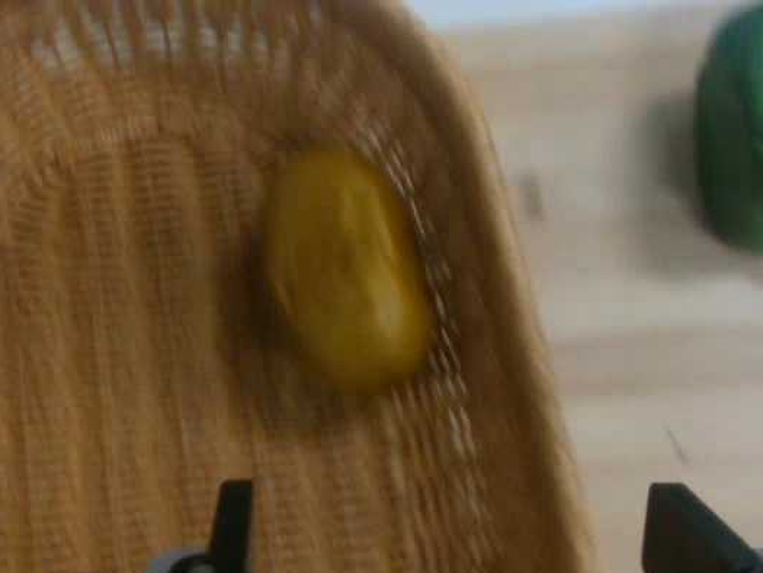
the small yellow-orange fruit at (349, 269) major axis length: 0.090 m
the small yellow-orange fruit at (349, 269) - width: 0.052 m
the small yellow-orange fruit at (349, 269) distance from viewpoint: 0.295 m
